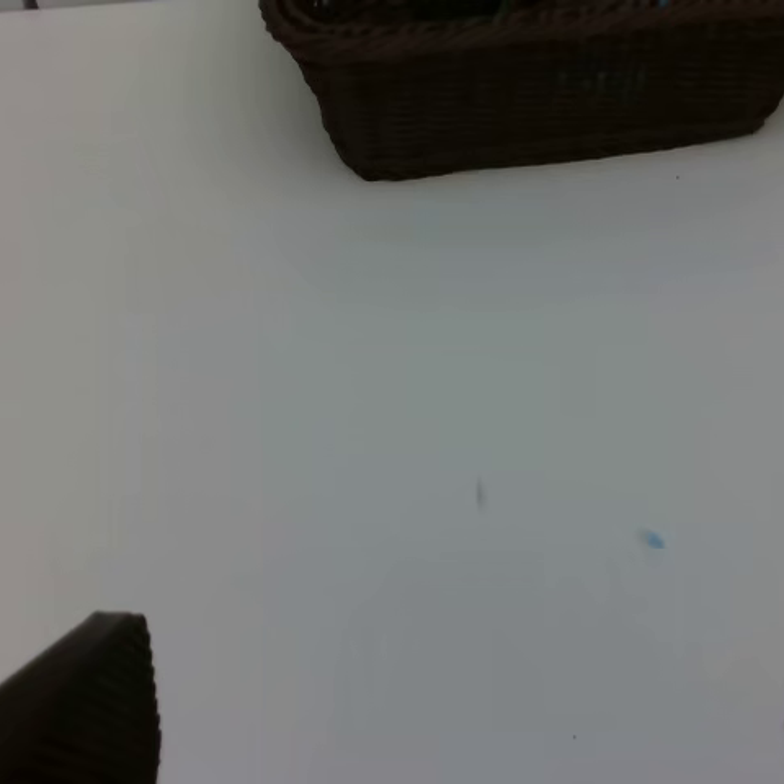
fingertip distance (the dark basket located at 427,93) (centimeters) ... 41.4
